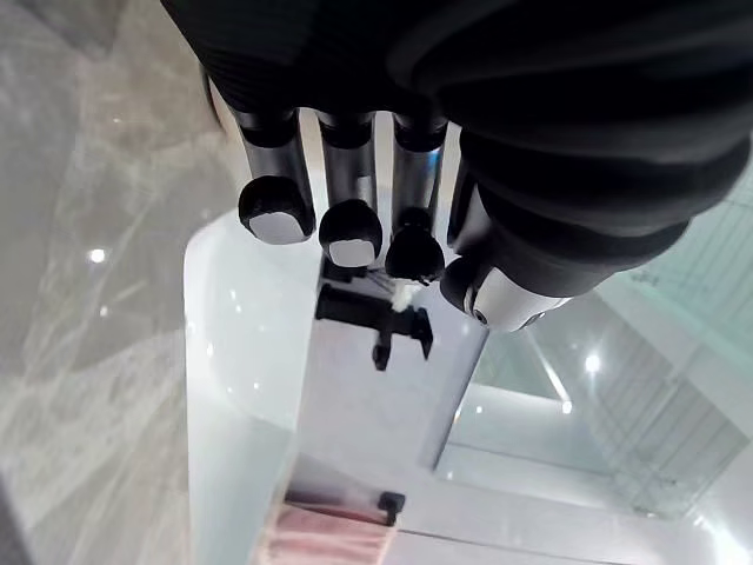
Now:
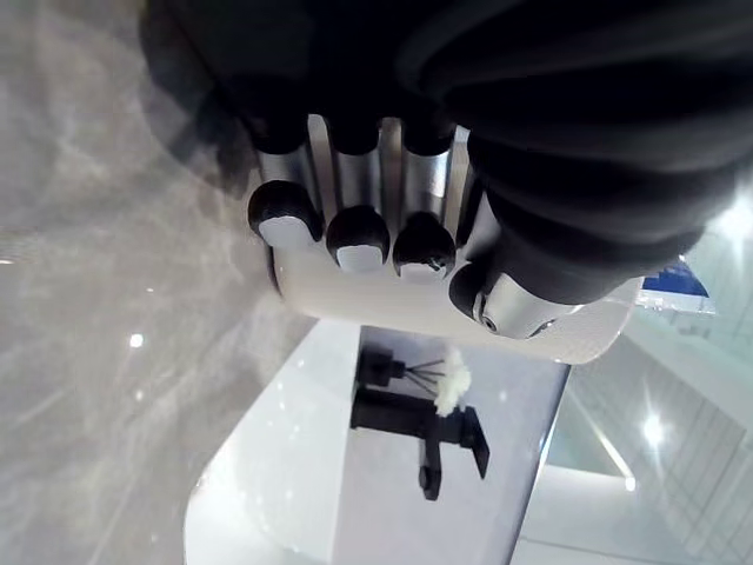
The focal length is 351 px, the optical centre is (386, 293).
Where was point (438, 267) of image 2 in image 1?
moved
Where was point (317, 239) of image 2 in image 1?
on the gripper
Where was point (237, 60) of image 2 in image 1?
on the gripper
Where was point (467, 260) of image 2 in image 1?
on the gripper
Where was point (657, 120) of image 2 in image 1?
on the gripper
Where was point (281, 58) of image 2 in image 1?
on the gripper
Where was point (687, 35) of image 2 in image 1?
on the gripper
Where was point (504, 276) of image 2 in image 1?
on the gripper
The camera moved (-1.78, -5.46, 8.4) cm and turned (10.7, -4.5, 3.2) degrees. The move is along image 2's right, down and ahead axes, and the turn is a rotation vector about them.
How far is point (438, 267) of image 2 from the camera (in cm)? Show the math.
In image 1: it moved, so can't triangulate
Depth by eye ≈ 10.1 cm
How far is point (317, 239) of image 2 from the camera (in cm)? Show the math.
In image 1: it moves with the camera, so can't triangulate
Depth by eye ≈ 10.5 cm
